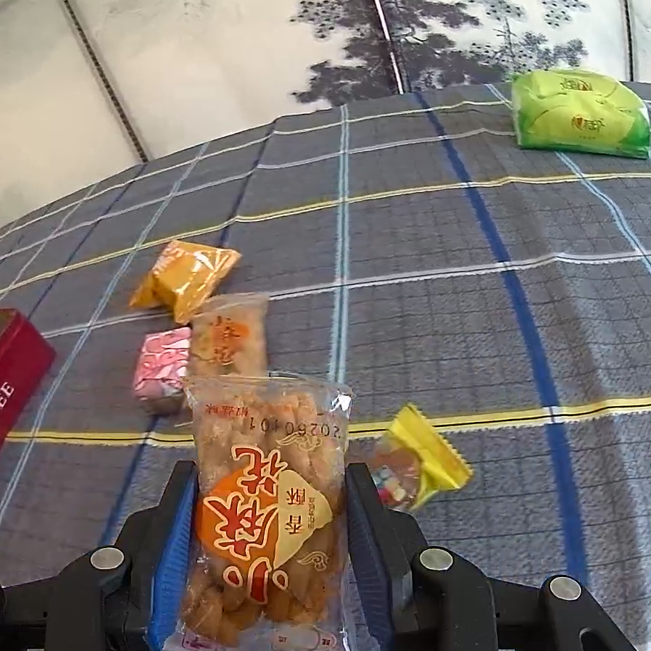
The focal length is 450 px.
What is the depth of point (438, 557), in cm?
7.8
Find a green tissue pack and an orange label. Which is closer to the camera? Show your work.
Green tissue pack: pixel (562, 110), depth ≈ 28.1 cm
Orange label: pixel (264, 509), depth ≈ 10.6 cm
Comparison: 10.6 < 28.1
Closer: orange label
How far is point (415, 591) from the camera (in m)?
0.073
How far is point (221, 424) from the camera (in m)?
0.120
